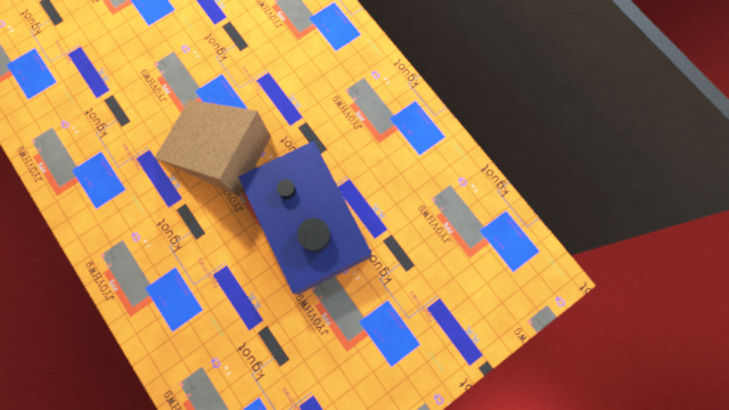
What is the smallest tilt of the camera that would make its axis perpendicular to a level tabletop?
13°
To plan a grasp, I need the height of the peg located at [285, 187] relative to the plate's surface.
0.8 in
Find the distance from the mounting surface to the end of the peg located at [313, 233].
1.2 in
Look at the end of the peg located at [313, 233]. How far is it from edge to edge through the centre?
1.9 in
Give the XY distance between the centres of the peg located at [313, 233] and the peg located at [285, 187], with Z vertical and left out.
3.4 in
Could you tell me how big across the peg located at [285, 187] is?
1.1 in
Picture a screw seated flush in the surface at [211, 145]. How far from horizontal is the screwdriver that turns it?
57°
